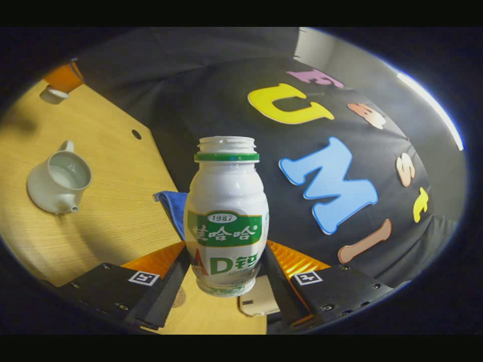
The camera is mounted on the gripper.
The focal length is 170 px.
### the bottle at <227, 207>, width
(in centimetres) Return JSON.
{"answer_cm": 6}

